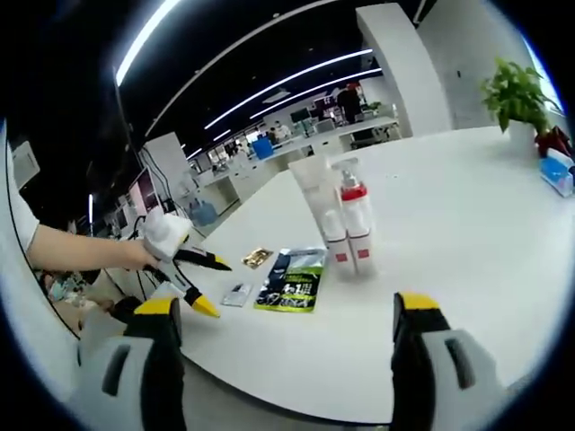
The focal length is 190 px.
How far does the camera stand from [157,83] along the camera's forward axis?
197.8cm

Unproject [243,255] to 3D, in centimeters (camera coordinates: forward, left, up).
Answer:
(48.1, 11.1, -10.9)

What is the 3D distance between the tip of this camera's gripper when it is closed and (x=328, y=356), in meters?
0.13

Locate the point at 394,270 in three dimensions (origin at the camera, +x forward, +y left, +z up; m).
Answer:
(0.242, -0.165, -0.085)

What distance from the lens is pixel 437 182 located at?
14.75 inches

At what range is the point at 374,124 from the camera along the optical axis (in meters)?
2.18

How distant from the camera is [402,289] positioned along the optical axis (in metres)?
0.21

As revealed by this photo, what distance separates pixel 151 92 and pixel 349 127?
3.47 meters

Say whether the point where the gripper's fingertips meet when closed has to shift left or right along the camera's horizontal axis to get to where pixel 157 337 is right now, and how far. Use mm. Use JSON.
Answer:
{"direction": "left", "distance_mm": 69}

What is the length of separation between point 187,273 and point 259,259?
0.27 meters

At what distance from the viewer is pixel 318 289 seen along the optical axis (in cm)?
28.0

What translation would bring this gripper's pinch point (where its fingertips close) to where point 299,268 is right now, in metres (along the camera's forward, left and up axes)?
(0.211, -0.014, -0.046)

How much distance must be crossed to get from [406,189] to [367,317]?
362 mm

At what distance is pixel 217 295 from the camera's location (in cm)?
36.3

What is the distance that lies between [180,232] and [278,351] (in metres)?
0.23

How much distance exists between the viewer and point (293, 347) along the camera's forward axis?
0.20 m

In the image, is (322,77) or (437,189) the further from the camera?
(322,77)

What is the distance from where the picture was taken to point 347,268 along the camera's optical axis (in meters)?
0.26

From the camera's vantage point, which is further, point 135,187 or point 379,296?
point 135,187

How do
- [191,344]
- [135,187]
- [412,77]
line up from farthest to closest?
[412,77], [135,187], [191,344]

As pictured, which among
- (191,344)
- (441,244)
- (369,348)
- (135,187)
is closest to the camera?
(369,348)

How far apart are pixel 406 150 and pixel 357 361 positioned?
2.785 feet

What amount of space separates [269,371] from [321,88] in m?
5.99

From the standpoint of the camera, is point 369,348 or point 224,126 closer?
point 369,348

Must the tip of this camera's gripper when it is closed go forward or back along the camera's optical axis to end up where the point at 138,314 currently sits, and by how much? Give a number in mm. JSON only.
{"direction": "back", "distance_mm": 62}

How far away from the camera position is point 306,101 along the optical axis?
485.0 centimetres

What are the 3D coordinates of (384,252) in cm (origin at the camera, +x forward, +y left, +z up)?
(28.4, -16.8, -6.5)
